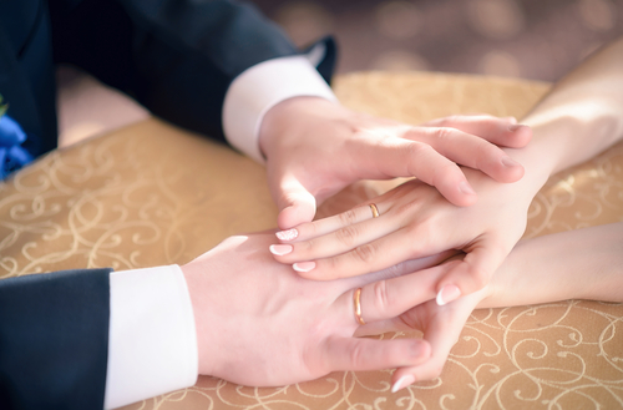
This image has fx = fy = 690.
Looking through the camera, the white dress shirt cuff at column 150, row 335 is about 40 centimetres away.
The photo places the gold wedding ring at column 358, row 305 at a depth of 42 centimetres.
The estimated depth of pixel column 204, row 208 from the camera is 52 centimetres.
From the lens, pixel column 439, row 315 is about 40 centimetres away.
The distance between the lens and pixel column 487, row 203 is 43 centimetres.
Going straight from the gold wedding ring at column 358, row 305 to the white dress shirt cuff at column 150, row 335 covers 12 centimetres.
